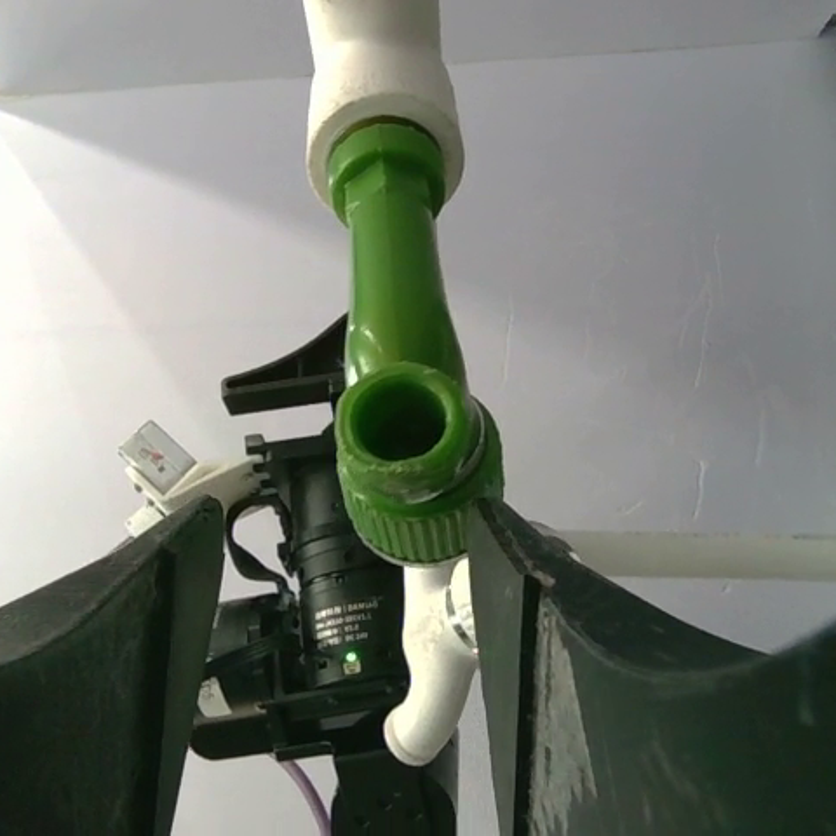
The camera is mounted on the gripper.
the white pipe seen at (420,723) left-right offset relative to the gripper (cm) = 2.1 to the right
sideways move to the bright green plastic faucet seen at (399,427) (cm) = 1.1 to the right
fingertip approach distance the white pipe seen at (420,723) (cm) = 0.7
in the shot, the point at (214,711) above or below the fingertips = below
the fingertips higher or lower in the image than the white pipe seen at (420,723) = higher
